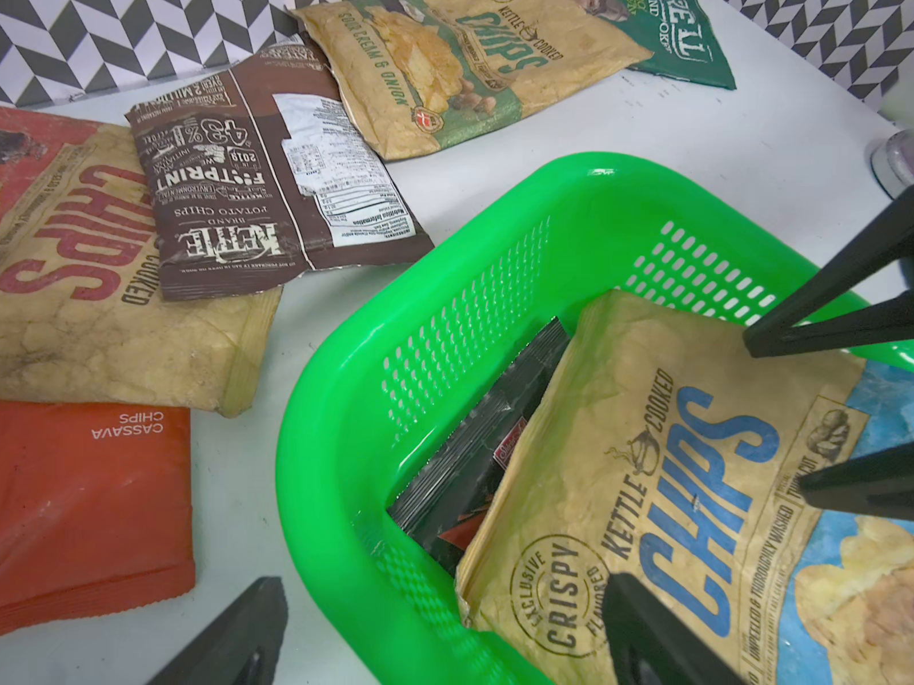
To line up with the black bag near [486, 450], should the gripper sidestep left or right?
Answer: right
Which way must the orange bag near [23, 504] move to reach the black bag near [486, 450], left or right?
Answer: right
